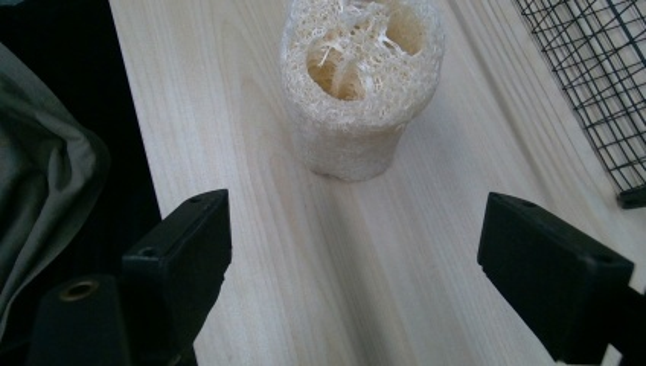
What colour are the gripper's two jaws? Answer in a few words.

Black

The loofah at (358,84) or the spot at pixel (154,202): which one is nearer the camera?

the loofah at (358,84)

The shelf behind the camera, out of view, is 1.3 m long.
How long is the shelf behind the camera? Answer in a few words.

1.3 m

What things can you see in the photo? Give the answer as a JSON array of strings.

["loofah", "wire mesh", "wood-grain surface", "gripper jaws", "cloth"]

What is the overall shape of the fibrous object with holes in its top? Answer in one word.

Cylinder

